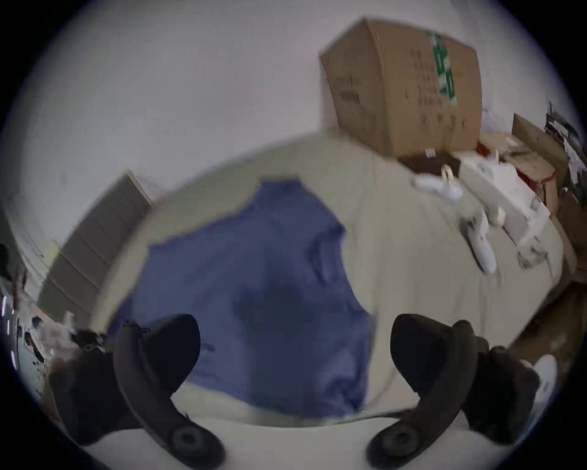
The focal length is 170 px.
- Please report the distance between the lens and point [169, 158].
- About 36.5 in
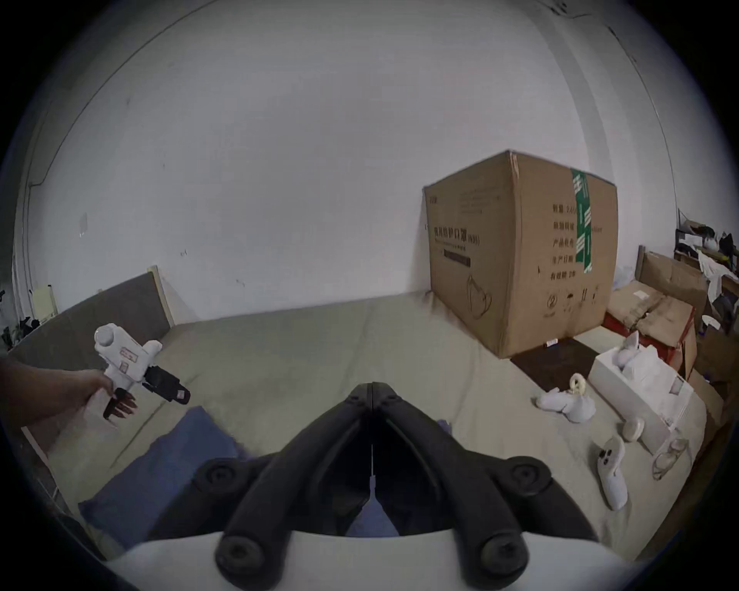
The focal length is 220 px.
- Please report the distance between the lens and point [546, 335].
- About 18.3 in
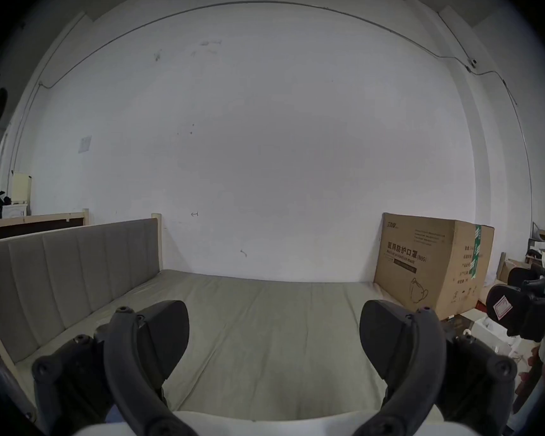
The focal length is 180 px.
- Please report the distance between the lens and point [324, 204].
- About 43.1 in
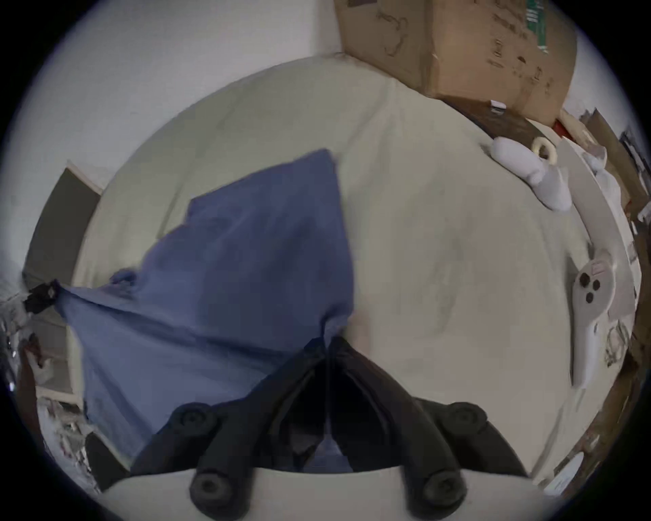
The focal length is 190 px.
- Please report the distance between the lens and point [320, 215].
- About 5.7 in
